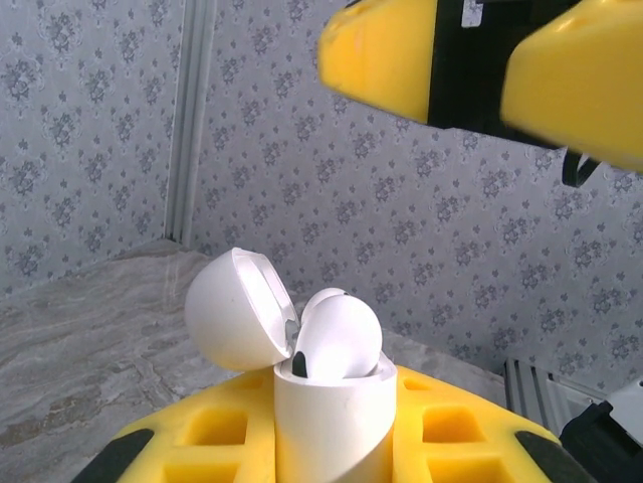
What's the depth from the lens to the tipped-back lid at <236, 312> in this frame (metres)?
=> ~0.066 metres
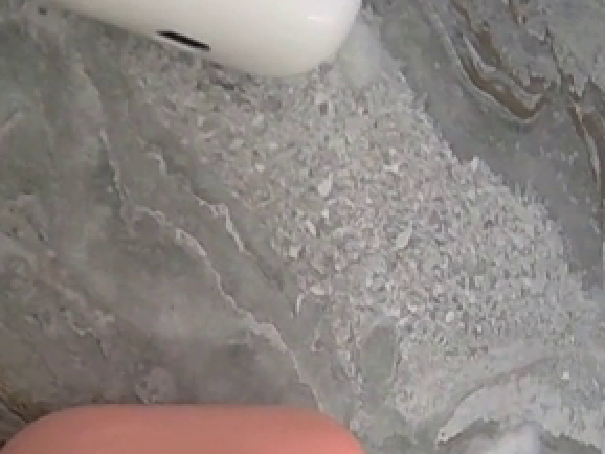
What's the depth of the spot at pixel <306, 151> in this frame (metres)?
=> ~0.142 metres
